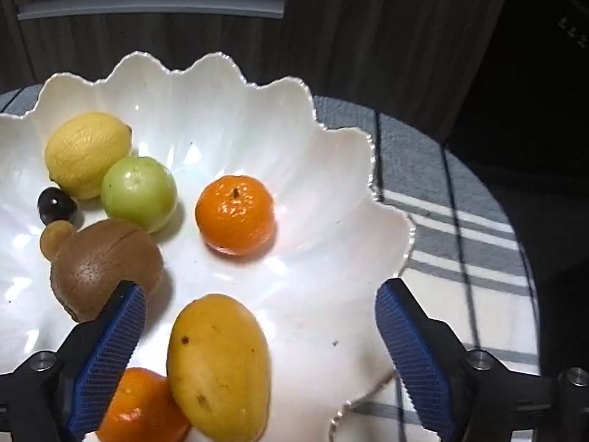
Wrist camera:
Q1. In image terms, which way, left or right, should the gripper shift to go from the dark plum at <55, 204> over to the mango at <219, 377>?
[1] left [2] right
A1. [2] right

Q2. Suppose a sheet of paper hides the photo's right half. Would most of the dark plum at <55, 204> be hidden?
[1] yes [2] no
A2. [2] no

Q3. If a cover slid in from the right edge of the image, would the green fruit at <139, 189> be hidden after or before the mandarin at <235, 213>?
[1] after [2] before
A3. [1] after

